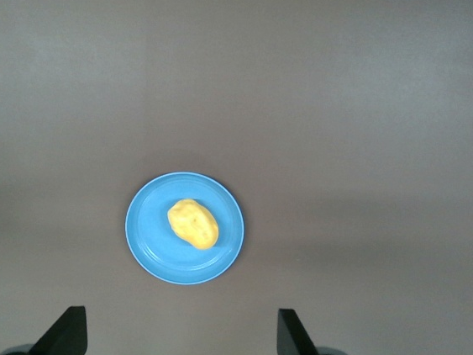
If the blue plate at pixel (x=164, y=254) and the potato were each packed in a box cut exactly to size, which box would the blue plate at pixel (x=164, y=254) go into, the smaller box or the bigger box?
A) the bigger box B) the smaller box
A

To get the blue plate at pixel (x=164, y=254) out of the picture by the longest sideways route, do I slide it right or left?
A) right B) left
A

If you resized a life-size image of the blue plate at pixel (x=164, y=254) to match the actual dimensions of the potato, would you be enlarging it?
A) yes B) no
B

